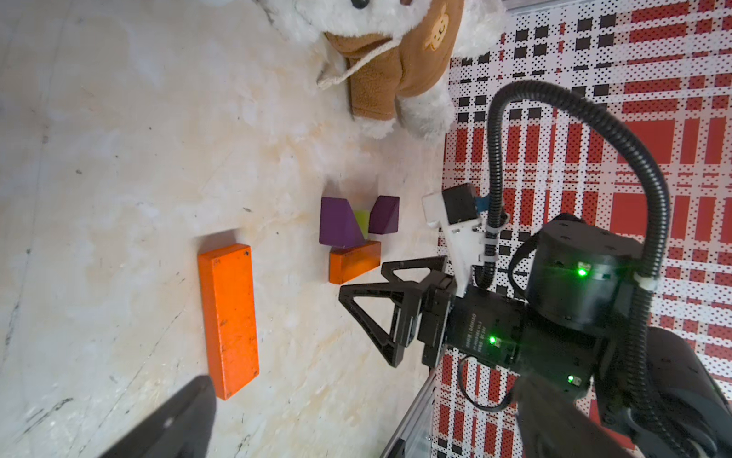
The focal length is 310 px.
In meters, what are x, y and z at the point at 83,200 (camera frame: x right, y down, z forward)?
(-0.125, -0.012, 0.136)

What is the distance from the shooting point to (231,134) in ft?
0.643

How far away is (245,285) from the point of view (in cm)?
20.5

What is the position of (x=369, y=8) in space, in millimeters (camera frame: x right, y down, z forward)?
(3, -139, 204)

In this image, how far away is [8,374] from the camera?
12.3cm

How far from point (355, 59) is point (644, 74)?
534 millimetres

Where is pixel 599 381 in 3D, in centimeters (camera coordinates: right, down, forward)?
(18.0, 11.0, 24.5)

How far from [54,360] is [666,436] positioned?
337 millimetres

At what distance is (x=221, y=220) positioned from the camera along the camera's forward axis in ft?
0.651

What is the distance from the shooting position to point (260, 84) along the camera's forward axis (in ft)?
0.695

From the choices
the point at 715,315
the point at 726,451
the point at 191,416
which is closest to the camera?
the point at 191,416

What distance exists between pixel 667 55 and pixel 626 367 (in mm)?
543

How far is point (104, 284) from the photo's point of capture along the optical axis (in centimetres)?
14.6

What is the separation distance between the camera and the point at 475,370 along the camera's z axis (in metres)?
0.687

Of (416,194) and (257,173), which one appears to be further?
(416,194)

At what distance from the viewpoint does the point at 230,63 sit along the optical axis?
0.189m

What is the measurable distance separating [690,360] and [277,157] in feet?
1.113

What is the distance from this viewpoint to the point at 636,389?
0.691 ft

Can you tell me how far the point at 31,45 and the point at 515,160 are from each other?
0.654 meters

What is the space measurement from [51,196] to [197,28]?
10.8 cm

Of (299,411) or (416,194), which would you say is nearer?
(299,411)

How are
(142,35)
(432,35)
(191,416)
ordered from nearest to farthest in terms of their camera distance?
1. (191,416)
2. (142,35)
3. (432,35)

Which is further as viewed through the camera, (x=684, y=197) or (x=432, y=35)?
(x=684, y=197)
